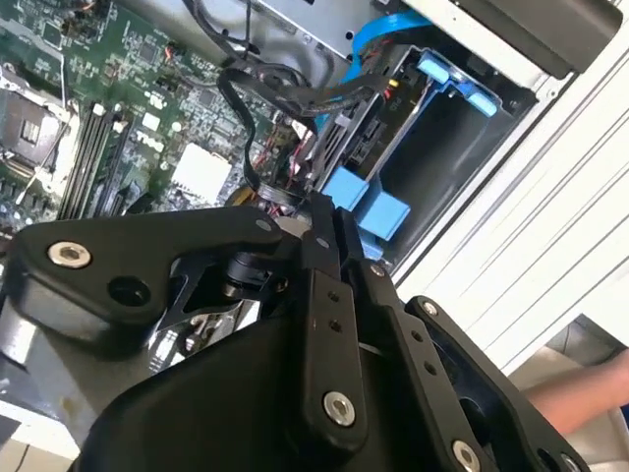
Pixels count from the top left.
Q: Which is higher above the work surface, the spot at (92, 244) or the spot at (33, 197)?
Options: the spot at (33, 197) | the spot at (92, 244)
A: the spot at (92, 244)
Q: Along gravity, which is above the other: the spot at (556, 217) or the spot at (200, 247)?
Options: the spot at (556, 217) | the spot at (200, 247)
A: the spot at (200, 247)
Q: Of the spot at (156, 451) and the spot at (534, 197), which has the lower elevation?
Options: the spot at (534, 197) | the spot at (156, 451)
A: the spot at (534, 197)
